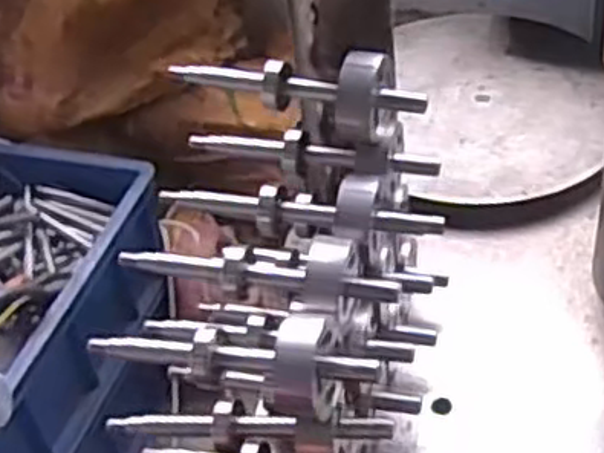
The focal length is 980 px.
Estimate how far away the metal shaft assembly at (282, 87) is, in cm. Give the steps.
Endpoints: (170, 75), (393, 75)
Physical size ~ 13.4 cm
Apparent size = 393 - 170 = 223 px
Depth = focal length * physical size / apparent size = 980 * 13.4 / 223 = 58.9 cm
